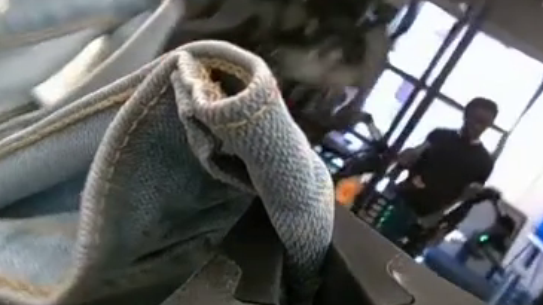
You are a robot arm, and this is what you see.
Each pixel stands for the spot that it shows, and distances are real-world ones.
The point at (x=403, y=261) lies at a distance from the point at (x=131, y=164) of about 0.06 m.
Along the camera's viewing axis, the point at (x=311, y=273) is 0.09 m out.
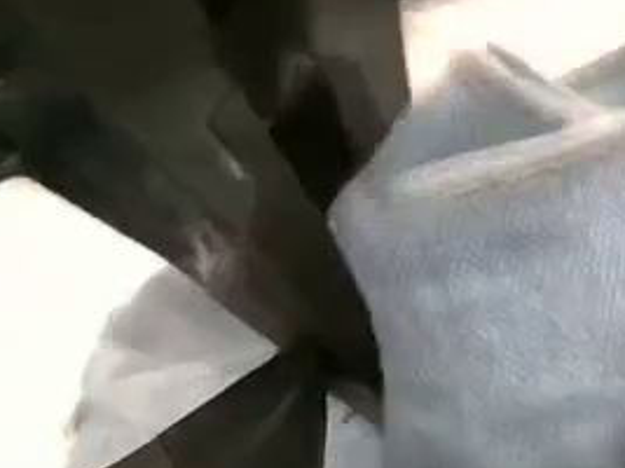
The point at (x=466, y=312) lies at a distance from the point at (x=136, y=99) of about 0.05 m.
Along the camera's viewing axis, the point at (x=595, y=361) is 0.08 m out.
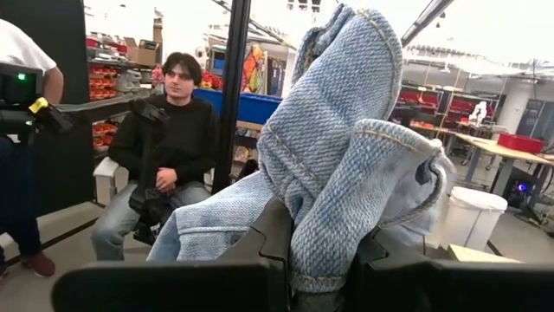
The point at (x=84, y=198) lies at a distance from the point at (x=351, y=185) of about 3.17 m.
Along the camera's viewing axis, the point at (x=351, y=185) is 0.07 m out.
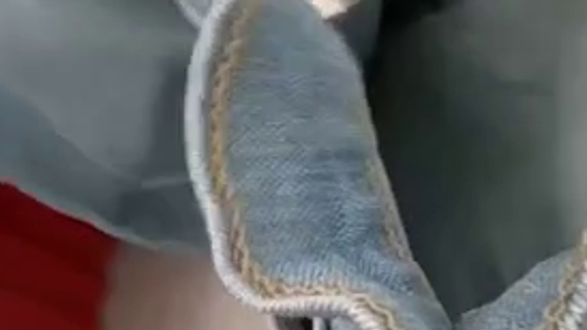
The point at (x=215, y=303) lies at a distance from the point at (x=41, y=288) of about 0.11 m.
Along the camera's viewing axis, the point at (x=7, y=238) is 0.39 m out.
